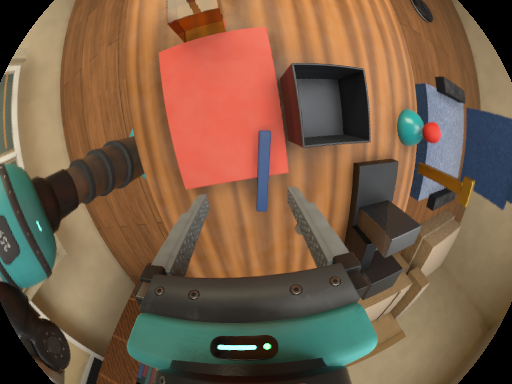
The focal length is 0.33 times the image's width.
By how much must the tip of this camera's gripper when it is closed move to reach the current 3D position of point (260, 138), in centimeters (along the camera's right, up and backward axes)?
(1.6, 9.3, -9.6)

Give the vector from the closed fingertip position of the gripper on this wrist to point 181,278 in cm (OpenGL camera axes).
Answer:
(-2.2, -2.9, 11.1)

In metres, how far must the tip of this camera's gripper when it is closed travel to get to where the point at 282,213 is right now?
0.209

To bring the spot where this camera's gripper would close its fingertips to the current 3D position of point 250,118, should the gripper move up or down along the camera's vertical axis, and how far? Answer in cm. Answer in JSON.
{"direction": "up", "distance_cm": 12.8}

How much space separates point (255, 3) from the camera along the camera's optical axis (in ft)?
0.583

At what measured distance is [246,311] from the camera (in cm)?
4.5

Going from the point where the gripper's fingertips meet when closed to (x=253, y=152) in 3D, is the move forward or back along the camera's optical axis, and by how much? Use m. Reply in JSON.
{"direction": "forward", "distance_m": 0.117}

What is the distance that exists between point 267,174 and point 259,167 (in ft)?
0.062

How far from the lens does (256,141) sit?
27.7 centimetres

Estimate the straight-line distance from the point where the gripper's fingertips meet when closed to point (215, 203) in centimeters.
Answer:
19.4

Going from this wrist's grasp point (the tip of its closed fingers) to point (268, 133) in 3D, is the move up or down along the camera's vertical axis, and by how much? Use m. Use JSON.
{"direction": "up", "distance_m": 0.101}

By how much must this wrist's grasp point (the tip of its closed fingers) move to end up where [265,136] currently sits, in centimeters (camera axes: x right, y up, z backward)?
(2.4, 9.6, -9.5)

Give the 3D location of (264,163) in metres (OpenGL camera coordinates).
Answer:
(0.014, 0.048, -0.281)

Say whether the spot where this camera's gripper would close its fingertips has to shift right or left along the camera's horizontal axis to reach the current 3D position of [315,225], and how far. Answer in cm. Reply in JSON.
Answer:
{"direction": "right", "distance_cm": 4.7}

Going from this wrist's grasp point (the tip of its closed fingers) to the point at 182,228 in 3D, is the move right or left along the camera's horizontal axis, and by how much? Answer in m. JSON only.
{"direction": "left", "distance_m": 0.043}

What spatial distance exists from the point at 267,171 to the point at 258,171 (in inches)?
0.61

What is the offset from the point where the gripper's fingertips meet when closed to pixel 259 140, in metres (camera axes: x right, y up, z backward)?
(0.014, 0.090, -0.097)

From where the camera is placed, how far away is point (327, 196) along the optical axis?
35.0 cm

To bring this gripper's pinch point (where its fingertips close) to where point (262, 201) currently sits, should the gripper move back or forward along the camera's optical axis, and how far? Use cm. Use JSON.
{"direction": "forward", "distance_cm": 14.2}

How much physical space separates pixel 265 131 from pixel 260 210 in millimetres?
145
